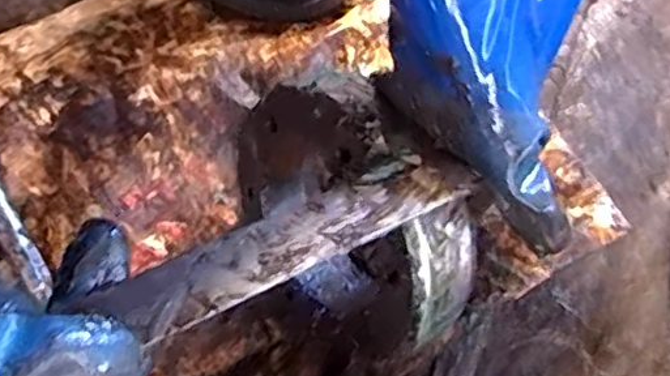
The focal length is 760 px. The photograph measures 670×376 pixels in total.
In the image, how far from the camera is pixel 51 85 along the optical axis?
0.506 m

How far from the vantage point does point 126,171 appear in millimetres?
492

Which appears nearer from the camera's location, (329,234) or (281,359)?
(329,234)

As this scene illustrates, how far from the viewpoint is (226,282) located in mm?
315

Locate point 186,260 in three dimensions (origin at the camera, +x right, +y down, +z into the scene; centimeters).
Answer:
(-6.2, 3.0, 32.3)

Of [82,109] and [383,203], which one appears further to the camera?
[82,109]

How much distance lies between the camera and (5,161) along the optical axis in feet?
1.656

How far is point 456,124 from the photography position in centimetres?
35.7

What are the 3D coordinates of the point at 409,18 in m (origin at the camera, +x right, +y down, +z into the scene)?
(0.035, -0.079, 0.347)

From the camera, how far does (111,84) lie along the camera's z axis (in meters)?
0.503

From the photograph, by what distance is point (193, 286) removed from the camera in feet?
1.024

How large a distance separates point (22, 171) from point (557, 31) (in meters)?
0.355

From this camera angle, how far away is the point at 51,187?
0.510 metres

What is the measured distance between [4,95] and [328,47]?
220 mm

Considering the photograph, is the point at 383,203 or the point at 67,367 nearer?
the point at 67,367

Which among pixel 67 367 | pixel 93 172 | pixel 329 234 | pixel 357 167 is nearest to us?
pixel 67 367

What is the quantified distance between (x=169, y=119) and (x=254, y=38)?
3.23 inches

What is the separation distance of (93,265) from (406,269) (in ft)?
0.489

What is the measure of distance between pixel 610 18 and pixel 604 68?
0.037 m

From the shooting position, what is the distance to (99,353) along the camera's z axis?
0.269 m

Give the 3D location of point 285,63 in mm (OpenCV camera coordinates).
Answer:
(-33, -84, 501)

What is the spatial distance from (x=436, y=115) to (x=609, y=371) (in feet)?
0.825

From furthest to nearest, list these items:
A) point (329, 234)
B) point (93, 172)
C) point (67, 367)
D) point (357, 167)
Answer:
point (93, 172), point (357, 167), point (329, 234), point (67, 367)
